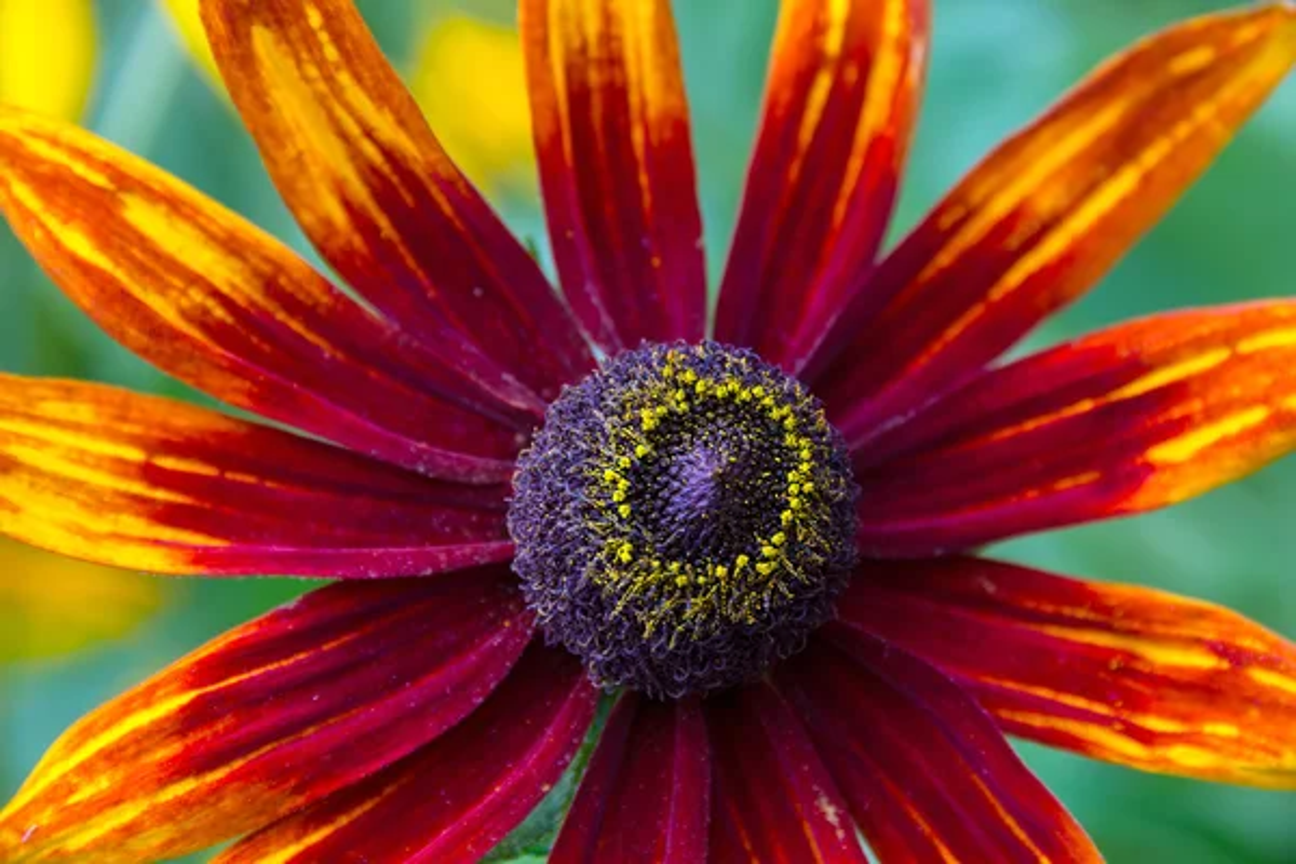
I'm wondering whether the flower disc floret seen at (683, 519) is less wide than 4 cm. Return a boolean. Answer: True
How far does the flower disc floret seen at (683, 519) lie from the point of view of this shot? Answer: From the viewpoint of this photo, the flower disc floret seen at (683, 519) is 12.4 cm away.
